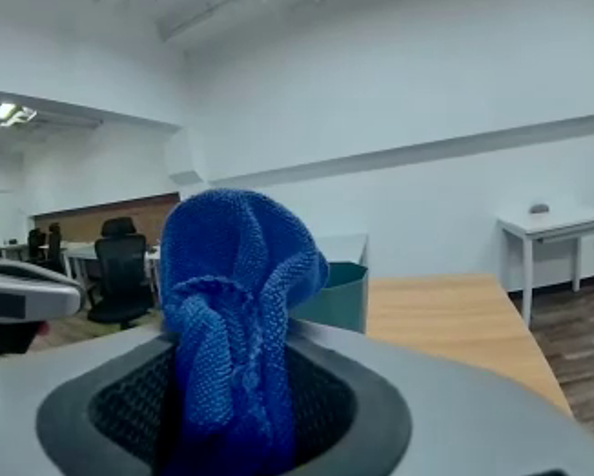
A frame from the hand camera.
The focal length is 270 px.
Prompt: What's the camera's distance to the spot at pixel (99, 37)?
Response: 164 cm.

Prompt: What's the camera's distance to the spot at pixel (434, 225)?
Response: 255 cm.

Prompt: What's the camera's distance to the spot at pixel (474, 88)?
Response: 208 cm.

Prompt: What's the camera's distance to the spot at pixel (141, 223)?
Response: 369 cm.

Prompt: What's the camera's distance to the spot at pixel (458, 148)?
Response: 234 cm.

Prompt: What's the camera's distance to the spot at pixel (350, 206)?
Response: 275 cm.

